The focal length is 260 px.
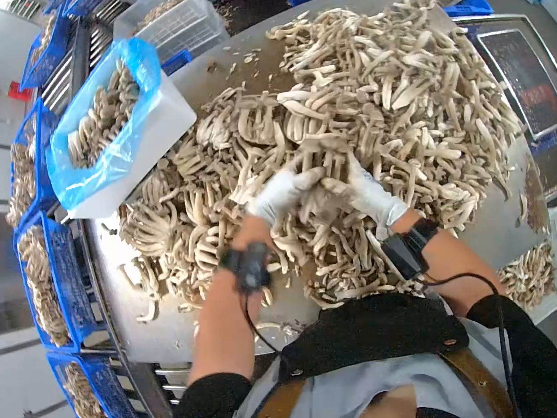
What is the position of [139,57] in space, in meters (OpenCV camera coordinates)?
(-0.302, -0.342, 0.447)

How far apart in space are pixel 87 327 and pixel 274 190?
0.96 metres

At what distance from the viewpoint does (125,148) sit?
44.4cm

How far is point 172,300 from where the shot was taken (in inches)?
27.51

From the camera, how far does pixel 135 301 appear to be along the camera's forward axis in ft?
2.38

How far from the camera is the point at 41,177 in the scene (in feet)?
2.36

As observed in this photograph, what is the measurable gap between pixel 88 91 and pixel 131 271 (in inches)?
21.90

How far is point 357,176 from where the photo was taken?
16.61 inches

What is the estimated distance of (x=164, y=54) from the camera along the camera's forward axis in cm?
137.4

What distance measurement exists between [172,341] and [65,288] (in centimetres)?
47.9

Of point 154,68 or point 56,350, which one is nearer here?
point 154,68

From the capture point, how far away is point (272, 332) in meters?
0.59

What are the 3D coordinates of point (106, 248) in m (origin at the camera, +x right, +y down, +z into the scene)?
(-0.610, 0.141, 0.777)

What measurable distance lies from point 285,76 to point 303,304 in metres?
0.57

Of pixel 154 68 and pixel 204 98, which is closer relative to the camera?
pixel 154 68

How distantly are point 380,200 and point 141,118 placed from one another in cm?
45.1

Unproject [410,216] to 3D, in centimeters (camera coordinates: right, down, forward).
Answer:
(26.5, 1.4, 47.3)

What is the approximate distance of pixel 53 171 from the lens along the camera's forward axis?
0.51 m

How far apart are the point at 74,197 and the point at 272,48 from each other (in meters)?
0.66

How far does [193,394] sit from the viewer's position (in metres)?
0.24
